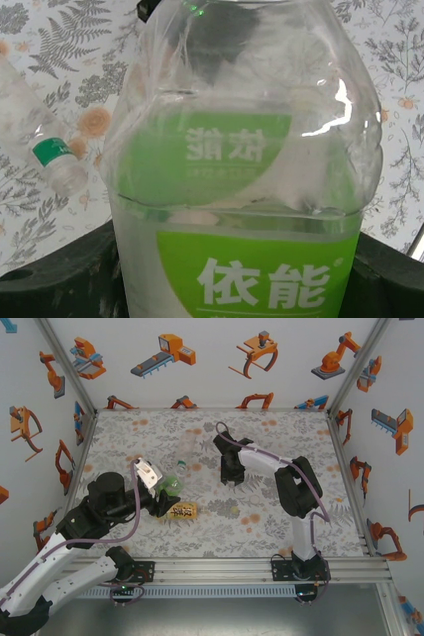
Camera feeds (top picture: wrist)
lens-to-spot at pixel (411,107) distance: 17.9 inches
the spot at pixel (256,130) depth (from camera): 3.1 inches
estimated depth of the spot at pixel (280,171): 3.1 inches
